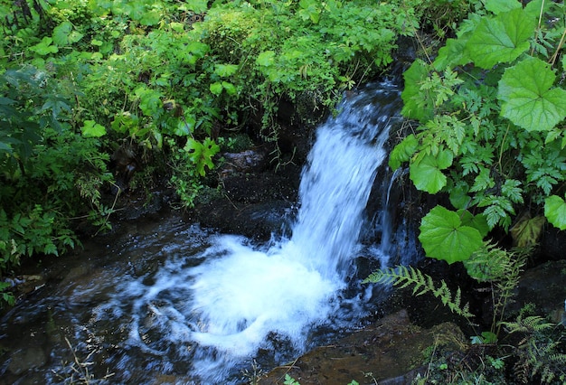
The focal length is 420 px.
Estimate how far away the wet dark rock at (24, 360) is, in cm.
334.6
